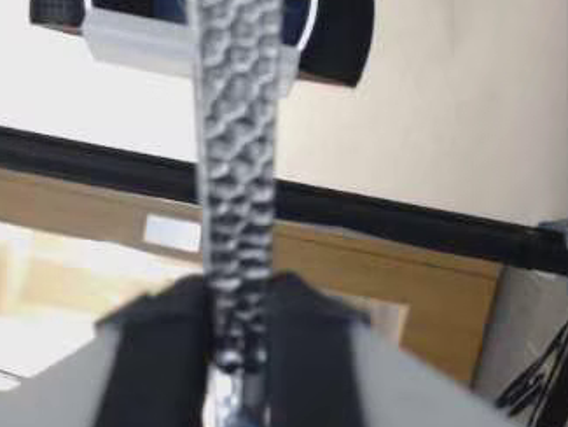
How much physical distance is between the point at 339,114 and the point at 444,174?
78 millimetres

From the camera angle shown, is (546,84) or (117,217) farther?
(117,217)

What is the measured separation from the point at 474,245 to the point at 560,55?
13.8 centimetres

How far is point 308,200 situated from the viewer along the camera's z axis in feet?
2.236

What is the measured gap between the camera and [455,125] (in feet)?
2.381

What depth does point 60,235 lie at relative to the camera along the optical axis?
157.53 inches

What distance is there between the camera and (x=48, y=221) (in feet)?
13.139

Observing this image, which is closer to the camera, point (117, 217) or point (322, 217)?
point (322, 217)

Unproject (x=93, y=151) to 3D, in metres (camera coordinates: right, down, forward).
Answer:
(-0.118, -0.039, 0.693)

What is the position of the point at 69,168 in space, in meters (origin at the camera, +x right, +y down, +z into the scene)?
(-0.133, -0.028, 0.688)

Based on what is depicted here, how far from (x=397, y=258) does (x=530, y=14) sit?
3.106 meters

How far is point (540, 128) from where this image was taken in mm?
728

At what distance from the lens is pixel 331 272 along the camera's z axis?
382.1 centimetres

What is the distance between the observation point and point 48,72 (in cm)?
70.6

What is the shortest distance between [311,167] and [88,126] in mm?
145

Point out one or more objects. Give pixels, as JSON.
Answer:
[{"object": "patterned handle", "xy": [240, 105]}]

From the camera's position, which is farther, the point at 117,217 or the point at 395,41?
the point at 117,217

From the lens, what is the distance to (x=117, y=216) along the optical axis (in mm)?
4017
